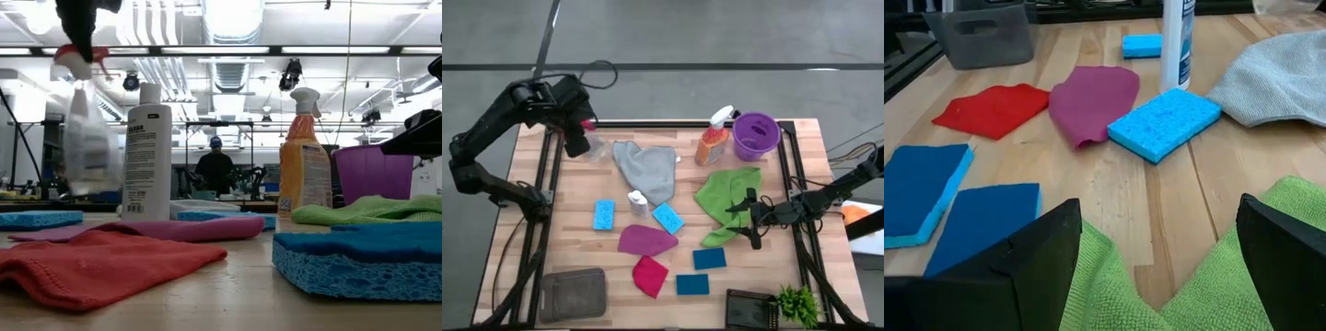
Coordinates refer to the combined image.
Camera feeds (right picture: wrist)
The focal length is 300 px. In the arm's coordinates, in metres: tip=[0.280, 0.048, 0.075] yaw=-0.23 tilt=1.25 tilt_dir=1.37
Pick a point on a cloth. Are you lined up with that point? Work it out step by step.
Cloth: at (1197, 305)
Spot straight below the gripper: (1168, 310)
Gap right in the image ≈ 0.016 m
Gap up in the image ≈ 0.003 m
Image right, in the arm's axes = (cos(yaw), sin(yaw)) = (cos(-0.23), sin(-0.23)) = (0.974, -0.228)
Image up, in the arm's axes = (-sin(yaw), cos(yaw)) = (0.228, 0.974)
Move = gap right × image right + gap up × image up = 0.016 × (0.974, -0.228) + 0.003 × (0.228, 0.974) = (0.016, -0.001) m
Goal = tip + move = (0.280, 0.048) + (0.016, -0.001) = (0.296, 0.047) m
Distance to move = √(0.016² + (-0.001)²) = 0.016 m
Lined up (within 0.02 m)? 0.016 < 0.02, so yes
